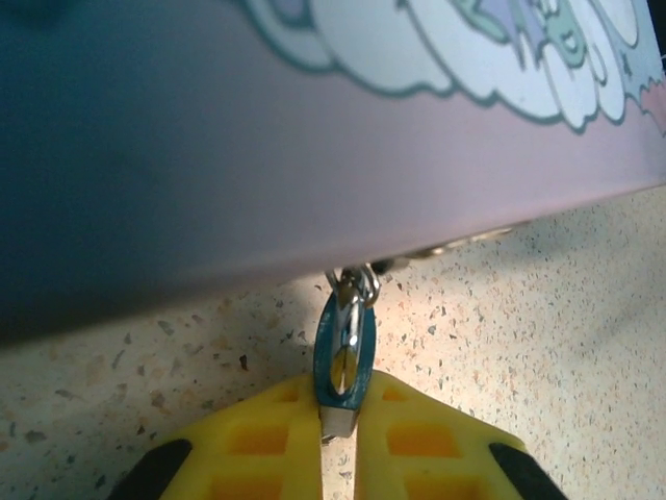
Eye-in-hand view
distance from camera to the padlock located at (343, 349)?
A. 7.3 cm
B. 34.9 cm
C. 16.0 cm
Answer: A. 7.3 cm
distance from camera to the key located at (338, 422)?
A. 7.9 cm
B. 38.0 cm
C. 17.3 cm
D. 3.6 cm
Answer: A. 7.9 cm
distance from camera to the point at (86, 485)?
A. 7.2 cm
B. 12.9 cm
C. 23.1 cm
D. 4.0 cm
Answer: A. 7.2 cm
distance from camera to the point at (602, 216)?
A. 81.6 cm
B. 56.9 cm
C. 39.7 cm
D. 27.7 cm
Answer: D. 27.7 cm
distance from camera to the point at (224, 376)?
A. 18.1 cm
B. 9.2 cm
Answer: B. 9.2 cm
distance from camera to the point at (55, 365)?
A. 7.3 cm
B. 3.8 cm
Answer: A. 7.3 cm
